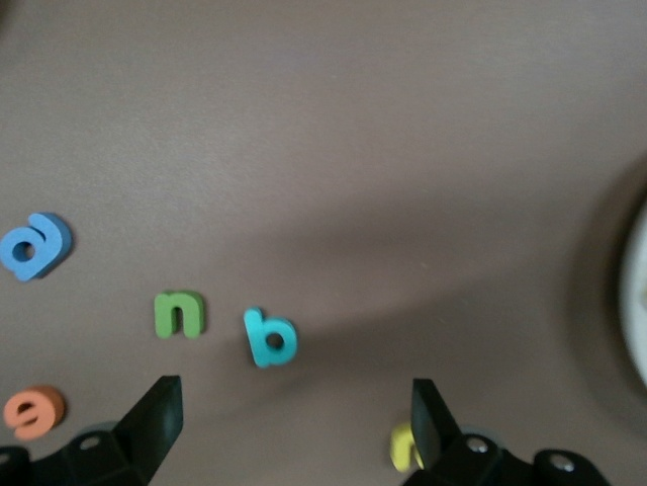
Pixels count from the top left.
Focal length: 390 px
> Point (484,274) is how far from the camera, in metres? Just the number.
0.218
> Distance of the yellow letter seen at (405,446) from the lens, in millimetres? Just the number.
221
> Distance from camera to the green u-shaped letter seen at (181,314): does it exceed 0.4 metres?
no
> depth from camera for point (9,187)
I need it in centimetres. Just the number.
20.0
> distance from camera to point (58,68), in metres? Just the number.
0.195
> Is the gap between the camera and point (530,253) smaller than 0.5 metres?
yes
